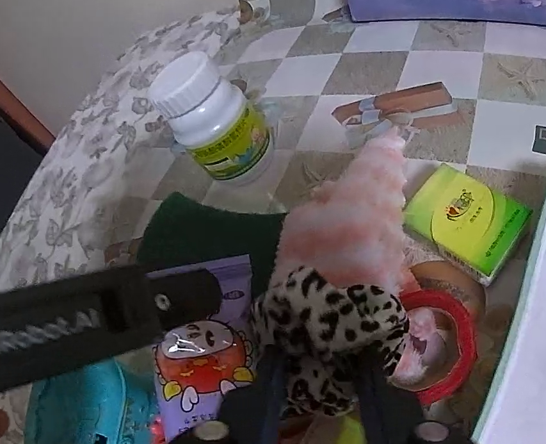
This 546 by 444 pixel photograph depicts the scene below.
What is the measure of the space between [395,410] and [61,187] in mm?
528

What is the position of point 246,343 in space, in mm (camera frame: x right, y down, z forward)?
(-12, 54, 169)

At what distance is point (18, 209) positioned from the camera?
0.543 m

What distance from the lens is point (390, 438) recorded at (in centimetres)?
7.3

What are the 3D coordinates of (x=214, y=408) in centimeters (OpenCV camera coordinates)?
(-2.9, 8.7, 17.0)

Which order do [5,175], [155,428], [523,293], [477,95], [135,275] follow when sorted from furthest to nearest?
[5,175]
[477,95]
[155,428]
[523,293]
[135,275]

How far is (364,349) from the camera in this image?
0.112 meters

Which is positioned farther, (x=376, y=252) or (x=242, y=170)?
(x=242, y=170)

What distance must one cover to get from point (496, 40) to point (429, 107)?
10.7cm

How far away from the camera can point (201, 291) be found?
147 mm

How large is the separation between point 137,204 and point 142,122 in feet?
0.464

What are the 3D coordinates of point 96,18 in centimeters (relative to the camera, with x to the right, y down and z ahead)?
(-38.8, -43.9, 70.5)

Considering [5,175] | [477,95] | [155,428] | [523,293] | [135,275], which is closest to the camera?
[135,275]

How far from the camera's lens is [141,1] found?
0.621 meters

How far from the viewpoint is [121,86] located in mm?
565

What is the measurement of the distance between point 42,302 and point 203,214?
140 mm

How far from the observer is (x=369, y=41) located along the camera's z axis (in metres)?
0.348

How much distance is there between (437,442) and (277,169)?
0.849 ft

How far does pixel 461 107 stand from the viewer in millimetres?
259

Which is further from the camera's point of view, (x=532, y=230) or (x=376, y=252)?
(x=532, y=230)

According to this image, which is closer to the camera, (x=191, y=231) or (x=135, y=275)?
(x=135, y=275)

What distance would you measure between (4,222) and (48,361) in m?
1.517

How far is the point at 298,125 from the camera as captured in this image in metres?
0.325
